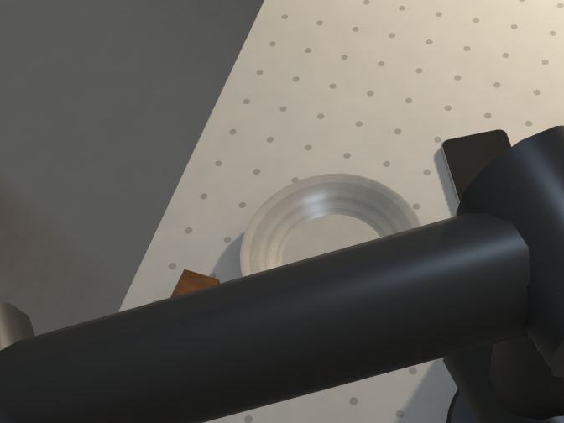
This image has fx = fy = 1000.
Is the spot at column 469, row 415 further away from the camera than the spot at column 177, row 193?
Nope

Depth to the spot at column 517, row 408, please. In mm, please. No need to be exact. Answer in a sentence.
I'd estimate 756 millimeters.

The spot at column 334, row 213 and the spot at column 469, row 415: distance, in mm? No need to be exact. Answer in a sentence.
I get 273 millimeters.

